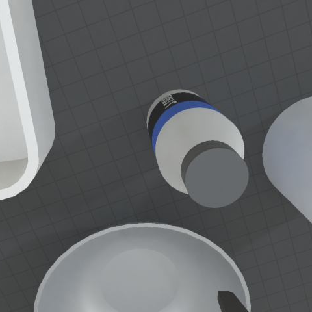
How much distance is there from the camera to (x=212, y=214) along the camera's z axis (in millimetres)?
325

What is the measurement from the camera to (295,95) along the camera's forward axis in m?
0.300

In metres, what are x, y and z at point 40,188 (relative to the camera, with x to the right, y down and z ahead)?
(-0.092, 0.026, 0.304)

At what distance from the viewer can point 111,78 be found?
28.3 centimetres

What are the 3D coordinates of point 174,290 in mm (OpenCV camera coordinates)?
(17, 117, 340)

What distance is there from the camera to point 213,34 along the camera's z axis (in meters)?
0.281

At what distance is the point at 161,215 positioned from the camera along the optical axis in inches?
12.63

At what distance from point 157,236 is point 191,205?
0.123 feet

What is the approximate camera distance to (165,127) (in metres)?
0.217

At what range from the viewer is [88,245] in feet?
0.974

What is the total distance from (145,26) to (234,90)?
0.266 ft

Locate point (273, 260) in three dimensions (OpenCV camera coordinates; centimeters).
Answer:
(10.1, 9.1, 34.4)

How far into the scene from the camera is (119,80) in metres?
0.284

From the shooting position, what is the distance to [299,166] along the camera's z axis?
0.822 feet
